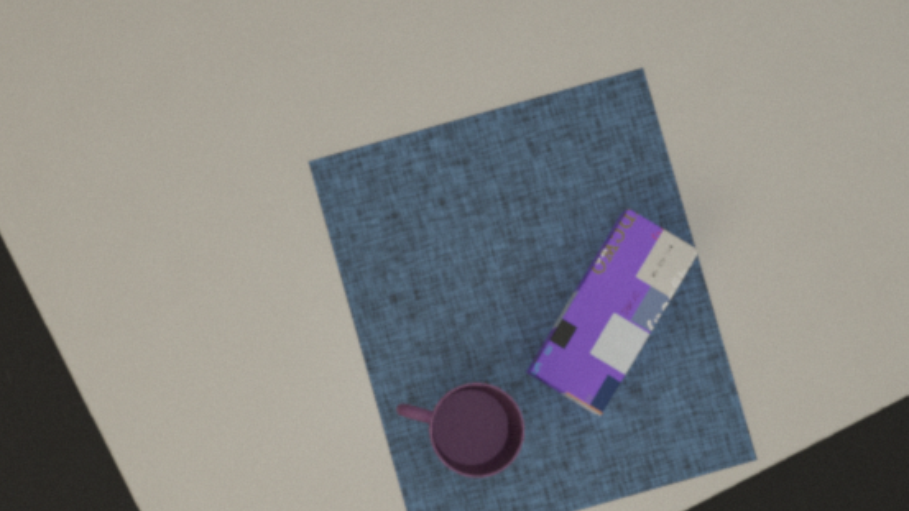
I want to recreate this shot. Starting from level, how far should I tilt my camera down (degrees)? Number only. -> 83
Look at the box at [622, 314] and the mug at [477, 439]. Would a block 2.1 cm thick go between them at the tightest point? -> Yes
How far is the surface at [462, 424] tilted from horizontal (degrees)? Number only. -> 0
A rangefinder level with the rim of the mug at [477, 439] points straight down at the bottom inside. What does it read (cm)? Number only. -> 6.9
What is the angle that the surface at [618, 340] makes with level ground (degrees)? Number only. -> 0
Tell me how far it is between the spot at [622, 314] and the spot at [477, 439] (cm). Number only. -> 15.4
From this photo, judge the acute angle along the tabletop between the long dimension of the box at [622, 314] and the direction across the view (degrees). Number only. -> 59
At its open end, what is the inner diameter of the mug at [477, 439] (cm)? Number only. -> 6.9
